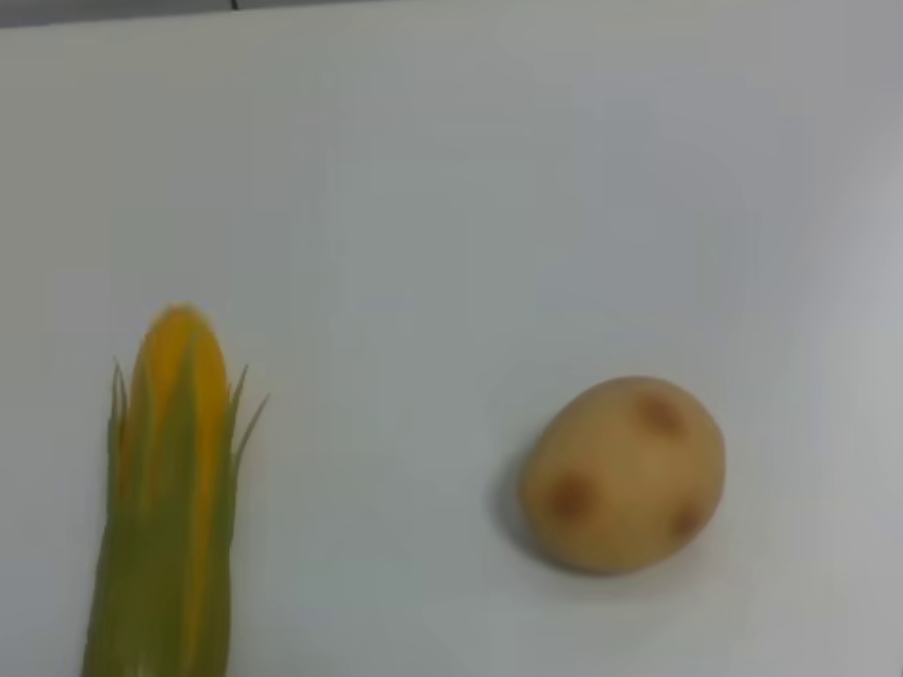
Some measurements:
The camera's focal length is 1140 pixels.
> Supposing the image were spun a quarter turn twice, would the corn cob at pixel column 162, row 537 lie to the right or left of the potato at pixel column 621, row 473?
Right.
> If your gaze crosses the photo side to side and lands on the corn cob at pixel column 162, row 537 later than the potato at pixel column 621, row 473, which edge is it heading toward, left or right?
Left.
